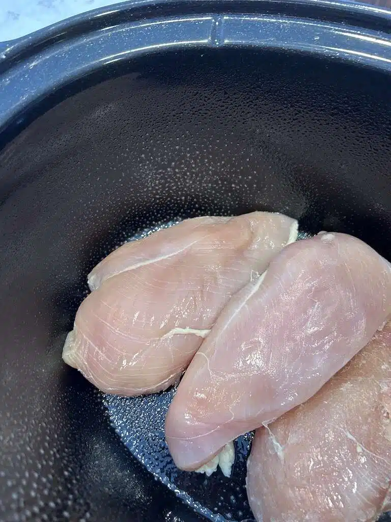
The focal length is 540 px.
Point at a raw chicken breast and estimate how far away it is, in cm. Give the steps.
Pixel: (167, 297)
Edge pixels: (79, 368), (277, 214)
Apparent size = √((277 - 79)² + (368 - 214)²) = 251 px
Physical size ≈ 16.5 cm
Distance = focal length · physical size / apparent size = 540 · 16.5 / 251 = 35.5 cm
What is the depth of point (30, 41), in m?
0.333
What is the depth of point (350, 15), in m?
0.336
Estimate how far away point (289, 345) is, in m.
0.327
